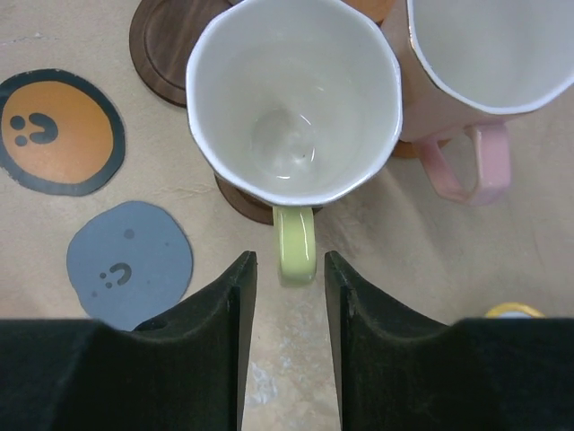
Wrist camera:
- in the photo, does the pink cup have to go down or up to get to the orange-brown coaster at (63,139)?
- Down.
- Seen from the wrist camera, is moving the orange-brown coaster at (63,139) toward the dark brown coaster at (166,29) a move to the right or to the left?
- Right.
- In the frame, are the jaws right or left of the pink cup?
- Left.
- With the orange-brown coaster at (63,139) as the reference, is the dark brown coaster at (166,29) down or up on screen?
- Up.
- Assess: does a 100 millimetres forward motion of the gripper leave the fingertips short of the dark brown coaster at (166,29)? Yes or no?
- Yes.
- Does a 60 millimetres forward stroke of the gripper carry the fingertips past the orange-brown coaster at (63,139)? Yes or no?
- No.
